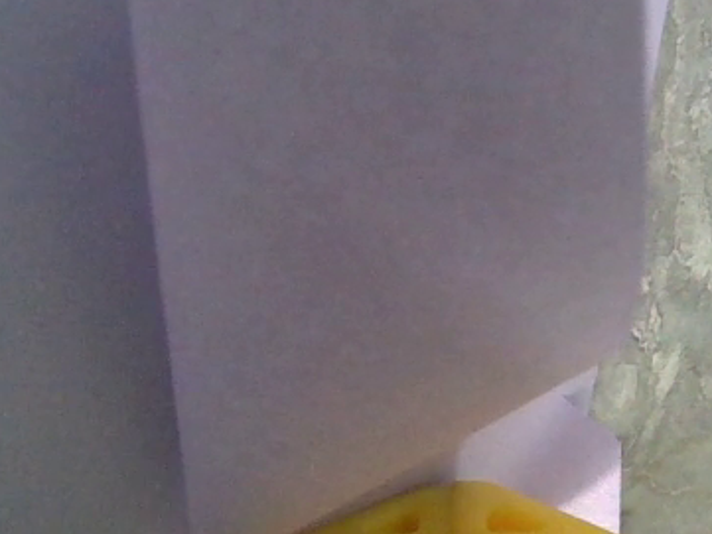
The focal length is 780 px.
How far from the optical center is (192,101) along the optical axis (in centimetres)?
5.4

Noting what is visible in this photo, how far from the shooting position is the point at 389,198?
64mm

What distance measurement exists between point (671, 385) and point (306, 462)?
0.077 metres

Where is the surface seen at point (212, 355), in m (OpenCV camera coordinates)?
(-0.011, 0.007, 0.063)

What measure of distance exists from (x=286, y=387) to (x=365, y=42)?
0.029 metres

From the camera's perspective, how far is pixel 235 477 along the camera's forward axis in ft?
0.227

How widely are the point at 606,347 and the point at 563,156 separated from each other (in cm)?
3.5

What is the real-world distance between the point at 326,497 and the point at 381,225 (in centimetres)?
2.8

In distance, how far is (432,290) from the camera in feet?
0.232

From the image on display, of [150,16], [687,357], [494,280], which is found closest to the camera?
[150,16]

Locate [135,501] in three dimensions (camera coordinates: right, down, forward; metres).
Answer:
(-0.018, 0.019, 0.066)

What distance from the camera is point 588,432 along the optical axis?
108 millimetres

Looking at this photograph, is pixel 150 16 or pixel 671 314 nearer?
pixel 150 16

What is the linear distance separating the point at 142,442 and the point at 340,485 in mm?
20

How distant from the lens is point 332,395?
0.070 m

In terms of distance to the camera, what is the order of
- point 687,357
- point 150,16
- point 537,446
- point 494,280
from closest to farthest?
point 150,16 → point 494,280 → point 537,446 → point 687,357

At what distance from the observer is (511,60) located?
0.218ft

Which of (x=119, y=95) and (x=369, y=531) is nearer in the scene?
(x=119, y=95)

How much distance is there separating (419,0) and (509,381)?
1.69 inches

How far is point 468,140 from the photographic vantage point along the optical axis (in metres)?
0.066

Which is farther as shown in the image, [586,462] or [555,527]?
[586,462]

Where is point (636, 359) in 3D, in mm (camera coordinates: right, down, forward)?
(42, 14, 114)

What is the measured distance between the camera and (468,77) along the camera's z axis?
0.210 feet
